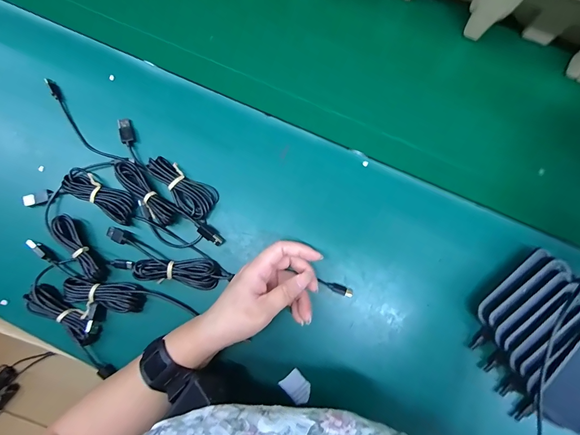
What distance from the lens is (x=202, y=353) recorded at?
1.005 ft

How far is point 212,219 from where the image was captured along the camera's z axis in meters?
0.380

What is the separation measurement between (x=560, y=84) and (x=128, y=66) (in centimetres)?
51.5

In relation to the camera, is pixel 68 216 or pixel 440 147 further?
pixel 440 147

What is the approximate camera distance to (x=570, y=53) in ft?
1.237

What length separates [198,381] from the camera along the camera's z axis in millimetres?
293

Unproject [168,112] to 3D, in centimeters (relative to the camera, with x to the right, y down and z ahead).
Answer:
(-14.8, -12.8, 40.1)

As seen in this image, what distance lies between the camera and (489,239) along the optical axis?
347mm

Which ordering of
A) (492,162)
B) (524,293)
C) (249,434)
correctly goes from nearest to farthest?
1. (249,434)
2. (524,293)
3. (492,162)

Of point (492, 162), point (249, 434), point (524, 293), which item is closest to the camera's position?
point (249, 434)

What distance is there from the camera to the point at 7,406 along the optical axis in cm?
63.5

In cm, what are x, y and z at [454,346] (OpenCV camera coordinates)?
(17.7, 14.0, 35.4)

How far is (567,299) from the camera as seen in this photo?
32.8cm

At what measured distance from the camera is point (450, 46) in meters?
0.411

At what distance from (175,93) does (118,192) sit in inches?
5.42

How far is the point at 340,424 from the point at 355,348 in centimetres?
11.0

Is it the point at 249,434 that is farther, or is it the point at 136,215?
the point at 136,215

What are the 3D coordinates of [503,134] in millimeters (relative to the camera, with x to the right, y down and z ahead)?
(269, -105, 411)

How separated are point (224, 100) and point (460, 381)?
41.5 cm

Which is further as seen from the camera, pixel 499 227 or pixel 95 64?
pixel 95 64

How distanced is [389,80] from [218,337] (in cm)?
38.3

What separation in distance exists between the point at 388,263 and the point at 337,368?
13.0cm

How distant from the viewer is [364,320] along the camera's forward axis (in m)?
0.364
